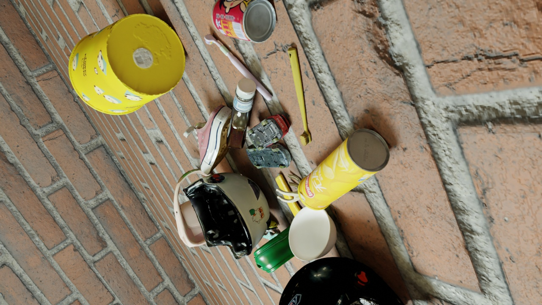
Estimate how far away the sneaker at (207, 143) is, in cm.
96.4
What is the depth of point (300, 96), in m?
0.664
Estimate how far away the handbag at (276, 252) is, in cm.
98.9
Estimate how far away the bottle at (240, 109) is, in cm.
79.9
